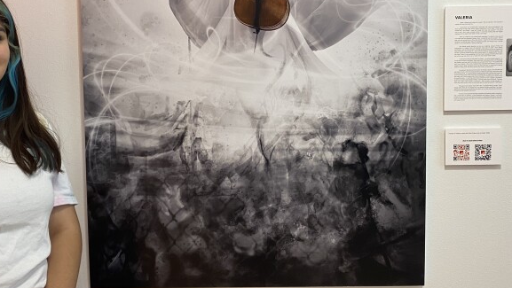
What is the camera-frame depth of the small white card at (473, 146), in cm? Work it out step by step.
Opposite edges: (444, 146), (501, 146)
Real size across the line of sight ≈ 17.9 cm
Apparent size = 501 − 444 = 57 px
Focal length ≈ 470 px
Distance = focal length × real size / apparent size = 470 × 17.9 / 57 = 147.6 cm
